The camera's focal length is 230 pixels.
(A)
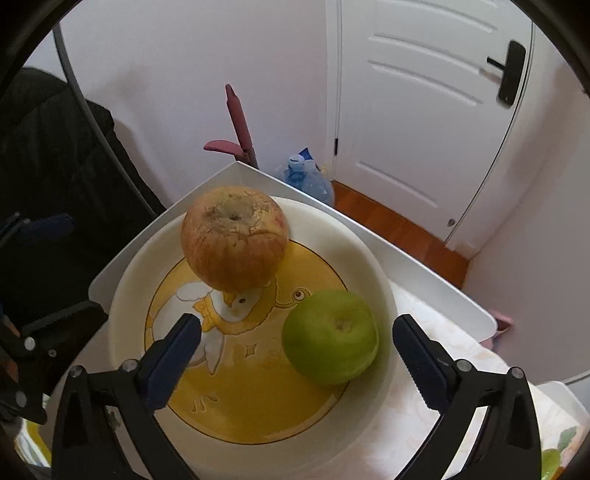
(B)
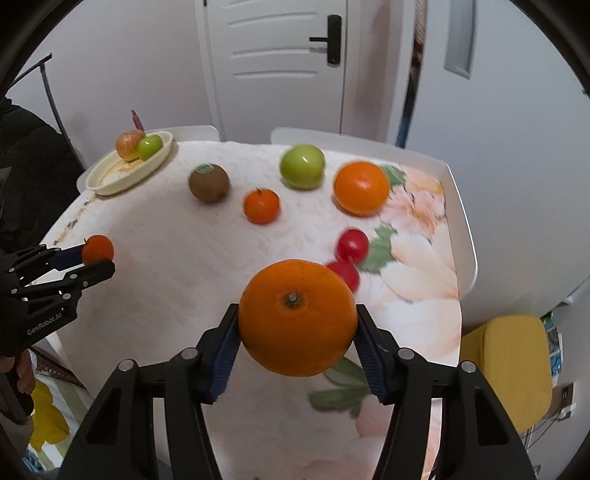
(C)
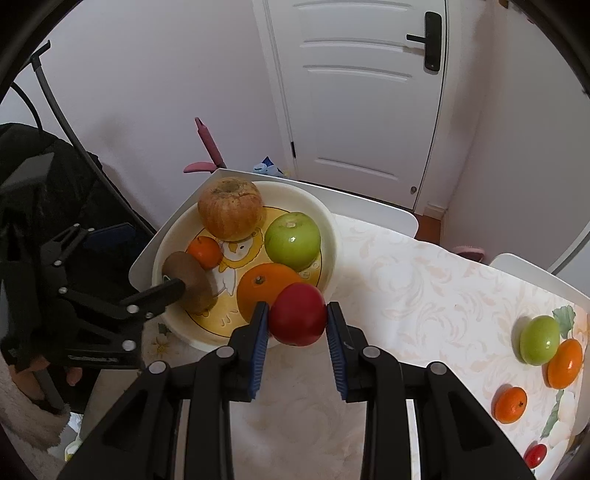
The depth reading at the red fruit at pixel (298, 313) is 10.7 cm.
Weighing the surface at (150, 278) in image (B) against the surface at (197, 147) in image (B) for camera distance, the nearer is the surface at (150, 278) in image (B).
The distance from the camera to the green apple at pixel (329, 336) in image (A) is 10.0 cm.
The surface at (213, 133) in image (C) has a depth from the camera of 76.4 cm.
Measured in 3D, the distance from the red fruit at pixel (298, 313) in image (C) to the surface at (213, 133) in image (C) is 88.5 cm.
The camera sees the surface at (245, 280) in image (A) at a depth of 12.4 cm.
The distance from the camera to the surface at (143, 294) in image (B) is 17.9 cm.
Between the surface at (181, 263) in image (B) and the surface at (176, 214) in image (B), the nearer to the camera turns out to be the surface at (181, 263) in image (B).
